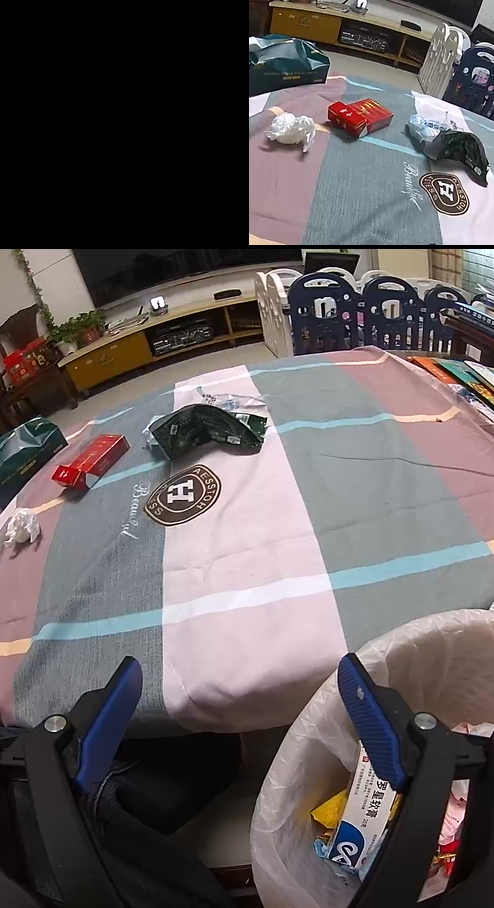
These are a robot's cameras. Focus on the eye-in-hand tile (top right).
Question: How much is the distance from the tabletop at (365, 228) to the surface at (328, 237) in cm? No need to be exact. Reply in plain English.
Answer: That's roughly 4 centimeters.

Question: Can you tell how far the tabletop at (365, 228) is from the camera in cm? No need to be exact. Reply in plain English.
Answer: Maybe 24 centimeters.

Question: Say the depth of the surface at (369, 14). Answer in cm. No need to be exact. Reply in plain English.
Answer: It's 247 centimeters away.

